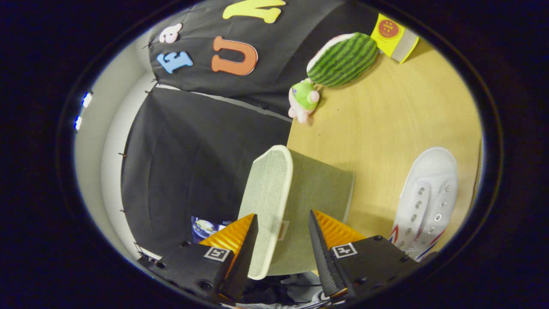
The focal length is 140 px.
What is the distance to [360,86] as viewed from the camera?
0.995 feet

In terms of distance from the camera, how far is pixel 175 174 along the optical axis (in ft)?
2.74

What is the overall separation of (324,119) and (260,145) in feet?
2.20

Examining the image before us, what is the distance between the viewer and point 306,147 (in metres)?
0.52

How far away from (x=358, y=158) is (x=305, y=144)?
28.7 cm

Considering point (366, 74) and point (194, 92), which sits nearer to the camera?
point (366, 74)

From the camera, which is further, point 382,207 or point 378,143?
point 378,143

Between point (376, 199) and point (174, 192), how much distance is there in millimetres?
1198

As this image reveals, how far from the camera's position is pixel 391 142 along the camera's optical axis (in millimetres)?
192

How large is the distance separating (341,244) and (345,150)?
11.36 inches

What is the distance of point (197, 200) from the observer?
0.90 m

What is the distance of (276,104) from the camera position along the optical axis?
93.5cm

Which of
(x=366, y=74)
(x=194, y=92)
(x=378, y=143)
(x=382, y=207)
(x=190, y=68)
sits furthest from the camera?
(x=194, y=92)

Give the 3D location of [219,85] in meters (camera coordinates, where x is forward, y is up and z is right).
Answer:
(0.801, 0.581, -0.425)

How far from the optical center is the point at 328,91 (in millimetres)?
481

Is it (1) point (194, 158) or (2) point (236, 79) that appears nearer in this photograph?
(2) point (236, 79)

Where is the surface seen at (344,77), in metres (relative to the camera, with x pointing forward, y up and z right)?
(0.320, 0.277, 0.203)

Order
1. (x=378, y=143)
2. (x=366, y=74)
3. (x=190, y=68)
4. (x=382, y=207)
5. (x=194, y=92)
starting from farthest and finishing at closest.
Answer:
(x=194, y=92) → (x=190, y=68) → (x=366, y=74) → (x=378, y=143) → (x=382, y=207)

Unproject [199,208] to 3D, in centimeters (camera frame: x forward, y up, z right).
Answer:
(89.5, -48.4, -63.5)

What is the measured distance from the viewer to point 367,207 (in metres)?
0.20

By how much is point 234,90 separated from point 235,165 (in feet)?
2.07

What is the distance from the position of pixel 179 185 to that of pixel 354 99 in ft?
3.95

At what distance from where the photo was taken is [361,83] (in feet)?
0.99
